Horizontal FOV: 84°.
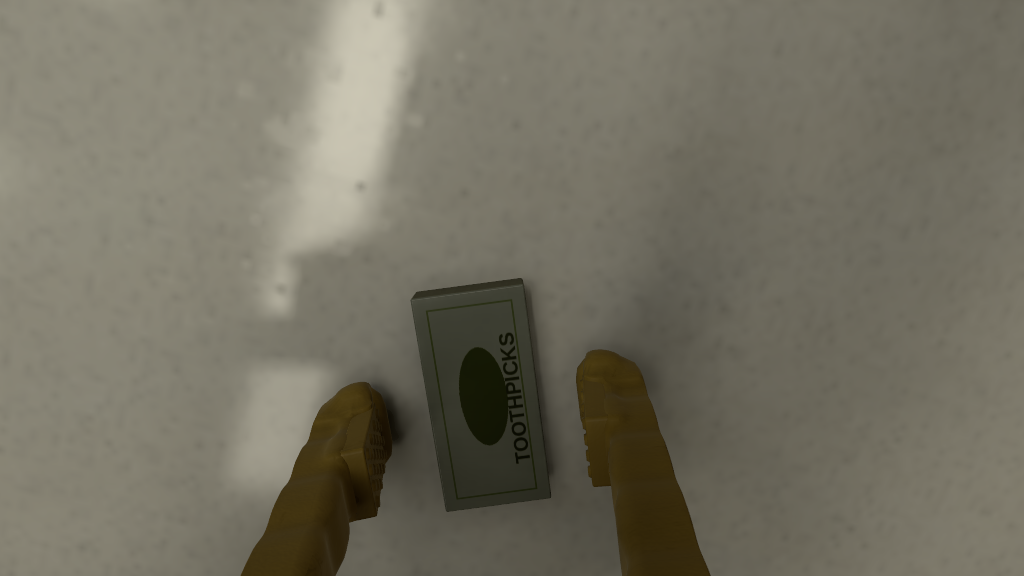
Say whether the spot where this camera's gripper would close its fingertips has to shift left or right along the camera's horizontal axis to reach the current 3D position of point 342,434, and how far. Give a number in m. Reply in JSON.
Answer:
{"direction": "left", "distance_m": 0.034}

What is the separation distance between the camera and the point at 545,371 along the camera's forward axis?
174 mm

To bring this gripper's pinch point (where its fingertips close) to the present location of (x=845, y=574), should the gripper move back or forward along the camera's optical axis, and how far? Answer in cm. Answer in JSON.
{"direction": "forward", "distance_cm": 2.0}

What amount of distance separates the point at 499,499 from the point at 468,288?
6.4 cm

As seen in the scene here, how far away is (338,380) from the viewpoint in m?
0.17

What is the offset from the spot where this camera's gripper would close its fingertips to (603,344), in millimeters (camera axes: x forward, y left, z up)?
(4, -36, 19)

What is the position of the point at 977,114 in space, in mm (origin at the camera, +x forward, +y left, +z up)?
(163, -134, 50)

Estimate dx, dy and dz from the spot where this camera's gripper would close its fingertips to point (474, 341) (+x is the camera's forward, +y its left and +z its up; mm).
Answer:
(-9, 2, 21)

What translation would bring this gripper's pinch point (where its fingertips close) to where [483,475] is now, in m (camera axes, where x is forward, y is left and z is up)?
(-0.001, 0.000, -0.020)

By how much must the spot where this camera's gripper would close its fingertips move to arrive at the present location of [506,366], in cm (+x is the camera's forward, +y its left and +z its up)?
(-0.7, -0.7, 1.4)

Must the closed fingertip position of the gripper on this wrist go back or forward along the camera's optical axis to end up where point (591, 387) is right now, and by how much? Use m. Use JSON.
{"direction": "back", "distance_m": 0.019}

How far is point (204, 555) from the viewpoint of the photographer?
7.21 inches

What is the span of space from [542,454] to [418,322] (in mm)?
53

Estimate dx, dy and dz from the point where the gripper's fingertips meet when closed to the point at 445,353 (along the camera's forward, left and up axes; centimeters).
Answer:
(-0.8, 1.0, 1.7)

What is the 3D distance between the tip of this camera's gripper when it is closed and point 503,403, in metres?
0.008

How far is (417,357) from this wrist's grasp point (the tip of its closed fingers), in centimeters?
2.5

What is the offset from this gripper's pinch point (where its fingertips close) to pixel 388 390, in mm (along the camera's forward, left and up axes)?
(5, 29, 4)

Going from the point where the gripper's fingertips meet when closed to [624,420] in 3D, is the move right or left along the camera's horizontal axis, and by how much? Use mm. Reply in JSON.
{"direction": "right", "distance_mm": 34}

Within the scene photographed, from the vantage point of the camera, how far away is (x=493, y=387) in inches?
6.43

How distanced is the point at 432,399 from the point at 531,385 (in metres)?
0.03
